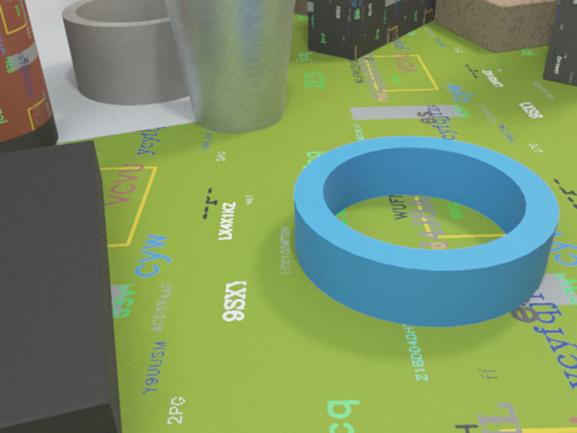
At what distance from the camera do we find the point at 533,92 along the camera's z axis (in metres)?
0.38

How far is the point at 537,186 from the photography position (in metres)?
0.23

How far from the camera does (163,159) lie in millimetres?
314

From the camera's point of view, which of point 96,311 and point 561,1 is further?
point 561,1

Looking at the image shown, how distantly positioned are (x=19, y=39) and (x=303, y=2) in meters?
0.30

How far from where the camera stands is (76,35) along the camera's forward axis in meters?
0.36

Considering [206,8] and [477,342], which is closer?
[477,342]

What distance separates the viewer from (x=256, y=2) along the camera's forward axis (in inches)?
11.59

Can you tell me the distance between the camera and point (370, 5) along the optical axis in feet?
1.41

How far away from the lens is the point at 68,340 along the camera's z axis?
17.2 cm

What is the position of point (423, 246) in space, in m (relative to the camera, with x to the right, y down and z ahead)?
(0.054, 0.012, 0.244)

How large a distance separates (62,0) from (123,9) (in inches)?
6.12

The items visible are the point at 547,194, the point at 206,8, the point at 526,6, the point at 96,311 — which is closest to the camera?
the point at 96,311

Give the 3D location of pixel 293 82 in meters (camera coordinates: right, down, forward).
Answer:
(0.003, -0.088, 0.403)

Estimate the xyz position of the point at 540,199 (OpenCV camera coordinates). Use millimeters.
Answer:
(94, -6, 227)

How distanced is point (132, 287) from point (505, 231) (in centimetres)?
15.0

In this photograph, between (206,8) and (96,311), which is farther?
(206,8)

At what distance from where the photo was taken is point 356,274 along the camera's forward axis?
205mm

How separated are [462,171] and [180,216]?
0.406ft

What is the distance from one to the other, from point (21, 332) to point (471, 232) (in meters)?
0.17

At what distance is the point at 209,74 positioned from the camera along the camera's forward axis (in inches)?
12.50

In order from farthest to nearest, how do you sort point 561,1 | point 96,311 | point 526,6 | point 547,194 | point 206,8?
point 526,6 > point 561,1 > point 206,8 > point 547,194 > point 96,311

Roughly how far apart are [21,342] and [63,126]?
0.21m
